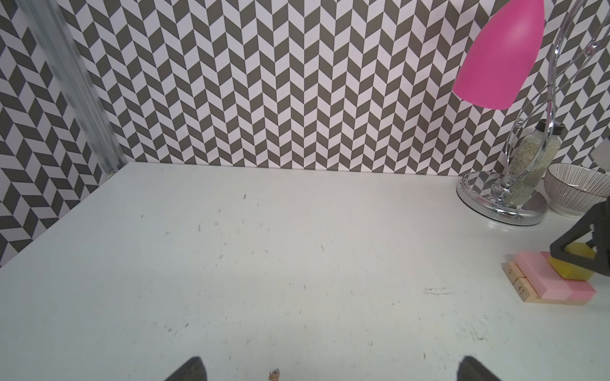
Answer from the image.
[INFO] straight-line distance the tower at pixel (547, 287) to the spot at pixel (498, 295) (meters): 0.050
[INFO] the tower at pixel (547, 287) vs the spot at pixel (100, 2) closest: tower at pixel (547, 287)
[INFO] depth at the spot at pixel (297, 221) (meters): 0.392
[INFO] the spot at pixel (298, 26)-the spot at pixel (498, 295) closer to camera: spot at pixel (498, 295)
